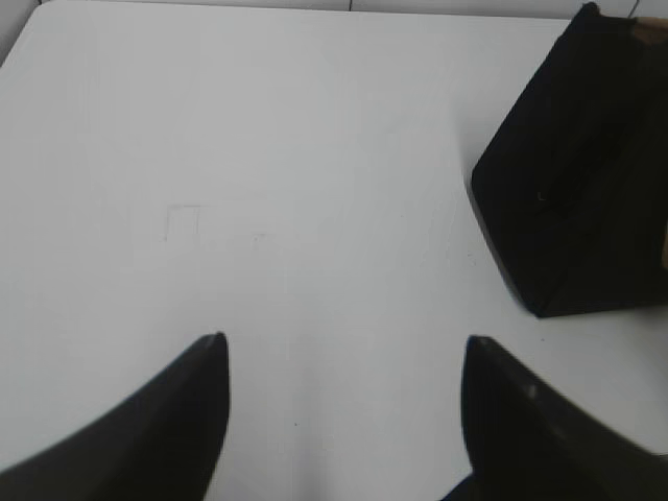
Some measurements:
### Looking at this frame, should the TCP go left to align with the bag at [569, 182]?
no

### How far ahead of the fingertips, along the gripper's axis, is the bag at [569, 182] (cm)?
19.1

